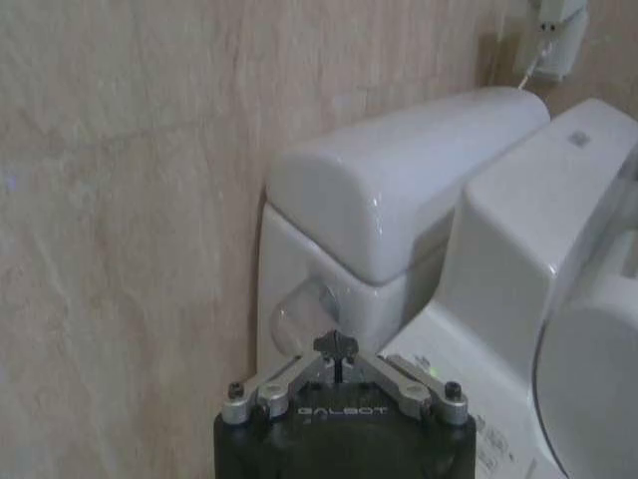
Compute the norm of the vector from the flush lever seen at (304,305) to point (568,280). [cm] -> 17.9
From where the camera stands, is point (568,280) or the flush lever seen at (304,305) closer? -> point (568,280)
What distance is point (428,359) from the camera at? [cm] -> 21.0
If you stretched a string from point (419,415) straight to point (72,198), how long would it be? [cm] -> 26.6
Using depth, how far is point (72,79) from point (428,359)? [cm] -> 28.4
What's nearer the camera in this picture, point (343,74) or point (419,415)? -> point (419,415)
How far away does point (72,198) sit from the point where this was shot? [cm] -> 24.1
